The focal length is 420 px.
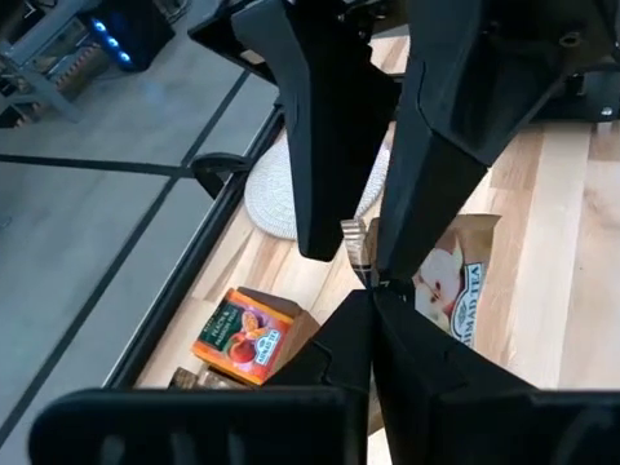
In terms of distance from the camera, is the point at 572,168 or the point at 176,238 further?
the point at 176,238

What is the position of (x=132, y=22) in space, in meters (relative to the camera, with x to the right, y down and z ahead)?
(-1.342, -1.591, 3.249)

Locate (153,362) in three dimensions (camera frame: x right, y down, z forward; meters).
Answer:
(-0.176, 0.146, 0.478)

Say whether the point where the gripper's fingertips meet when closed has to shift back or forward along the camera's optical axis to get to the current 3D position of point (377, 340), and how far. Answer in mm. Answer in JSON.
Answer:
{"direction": "back", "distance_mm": 20}

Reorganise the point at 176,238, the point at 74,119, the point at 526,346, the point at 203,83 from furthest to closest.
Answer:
the point at 74,119 > the point at 203,83 > the point at 176,238 > the point at 526,346

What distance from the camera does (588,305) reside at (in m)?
0.326

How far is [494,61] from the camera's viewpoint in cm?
9.7

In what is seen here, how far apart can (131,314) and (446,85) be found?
6.377 feet

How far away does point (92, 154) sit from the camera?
2.846m

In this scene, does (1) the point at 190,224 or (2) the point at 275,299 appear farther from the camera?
(1) the point at 190,224

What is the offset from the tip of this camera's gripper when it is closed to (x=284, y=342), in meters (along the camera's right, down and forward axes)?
(-0.038, 0.076, 0.256)

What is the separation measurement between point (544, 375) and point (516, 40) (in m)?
0.297

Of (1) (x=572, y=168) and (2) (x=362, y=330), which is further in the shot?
(1) (x=572, y=168)

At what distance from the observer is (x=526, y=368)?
1.047ft

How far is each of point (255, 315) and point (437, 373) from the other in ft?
1.092

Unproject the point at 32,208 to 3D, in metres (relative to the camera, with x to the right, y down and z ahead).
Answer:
(-1.727, -0.149, 2.701)

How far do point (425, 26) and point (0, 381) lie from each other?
240.8cm

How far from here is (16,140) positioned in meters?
3.453

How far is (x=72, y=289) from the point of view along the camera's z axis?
2087 mm

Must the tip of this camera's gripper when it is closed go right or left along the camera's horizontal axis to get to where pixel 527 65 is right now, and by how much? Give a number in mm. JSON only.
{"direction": "right", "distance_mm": 37}

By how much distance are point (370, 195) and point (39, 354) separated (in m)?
2.007

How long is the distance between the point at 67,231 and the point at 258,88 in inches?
53.30

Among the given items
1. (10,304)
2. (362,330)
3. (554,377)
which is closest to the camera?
(362,330)

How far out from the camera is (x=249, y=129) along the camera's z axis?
89.79 inches

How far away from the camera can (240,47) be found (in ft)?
0.567

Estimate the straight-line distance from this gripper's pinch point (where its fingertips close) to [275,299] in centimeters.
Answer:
28.0

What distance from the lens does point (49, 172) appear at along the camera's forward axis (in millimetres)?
2926
